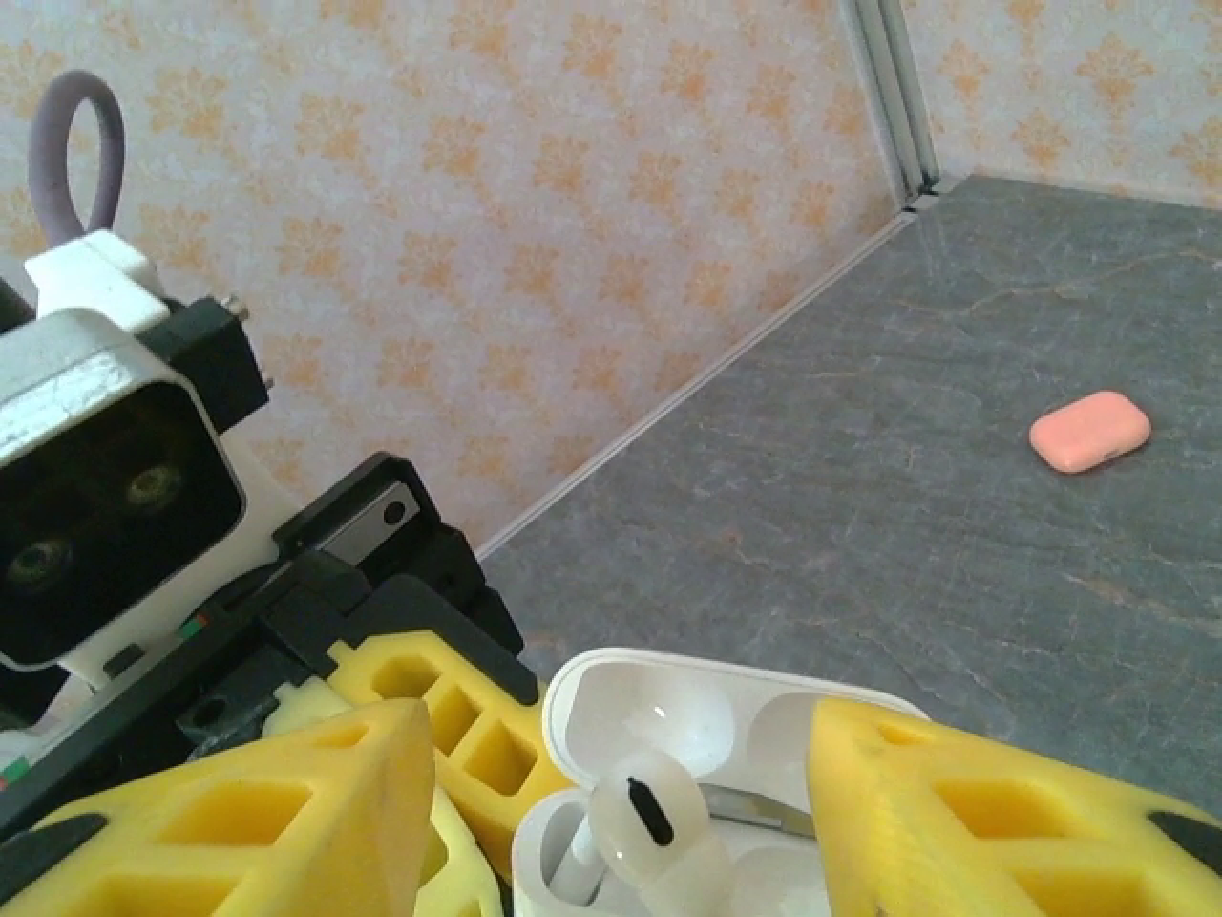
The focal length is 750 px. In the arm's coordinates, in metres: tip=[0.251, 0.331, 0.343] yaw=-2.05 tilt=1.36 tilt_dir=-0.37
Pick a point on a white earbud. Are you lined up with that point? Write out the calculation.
White earbud: at (652, 826)
Spot straight below the gripper: (665, 778)
Gap right in the picture ≈ -0.003 m
Gap up in the picture ≈ -0.005 m
Picture right, in the arm's axes = (cos(yaw), sin(yaw)) = (cos(-2.05), sin(-2.05)) = (-0.461, -0.887)
Picture up, in the arm's axes = (-sin(yaw), cos(yaw)) = (0.887, -0.461)
Move = gap right × picture right + gap up × picture up = -0.003 × (-0.461, -0.887) + (-0.005) × (0.887, -0.461) = (-0.003, 0.005) m
Target = tip + move = (0.251, 0.331) + (-0.003, 0.005) = (0.248, 0.336) m
Length of the move = √((-0.003)² + 0.005²) = 0.006 m
Lined up (within 0.02 m)? 0.006 < 0.02, so yes
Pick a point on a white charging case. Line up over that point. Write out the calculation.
White charging case: at (732, 721)
Spot straight below the gripper: (665, 778)
Gap right in the picture ≈ 0.008 m
Gap up in the picture ≈ 0.011 m
Picture right, in the arm's axes = (cos(yaw), sin(yaw)) = (cos(-2.05), sin(-2.05)) = (-0.461, -0.887)
Picture up, in the arm's axes = (-sin(yaw), cos(yaw)) = (0.887, -0.461)
Move = gap right × picture right + gap up × picture up = 0.008 × (-0.461, -0.887) + 0.011 × (0.887, -0.461) = (0.006, -0.012) m
Target = tip + move = (0.251, 0.331) + (0.006, -0.012) = (0.257, 0.319) m
Length of the move = √(0.006² + (-0.012)²) = 0.013 m
Lined up already (within 0.02 m)? 0.013 < 0.02, so yes
